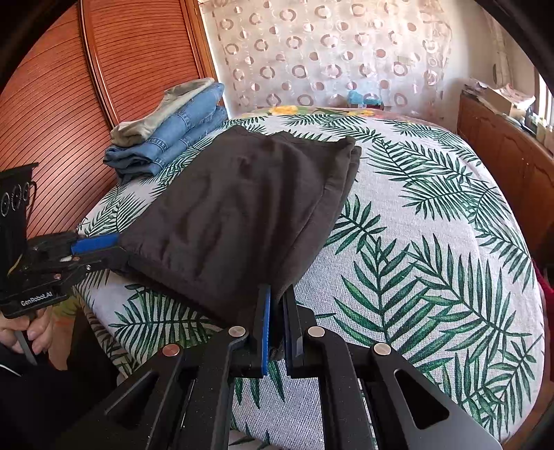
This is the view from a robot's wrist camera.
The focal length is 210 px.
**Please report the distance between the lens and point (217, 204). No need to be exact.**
Point (217, 204) sits about 19 centimeters away.

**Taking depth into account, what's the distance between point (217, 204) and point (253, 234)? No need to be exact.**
5 centimeters

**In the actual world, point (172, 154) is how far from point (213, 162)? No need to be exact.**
It comes to 17 centimeters.

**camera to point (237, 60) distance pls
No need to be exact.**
Roughly 160 centimeters.

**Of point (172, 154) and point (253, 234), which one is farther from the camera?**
Point (172, 154) is further away.

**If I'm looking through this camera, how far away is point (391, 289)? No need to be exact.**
Its depth is about 13 centimeters.

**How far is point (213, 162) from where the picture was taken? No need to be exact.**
Close to 23 centimeters.

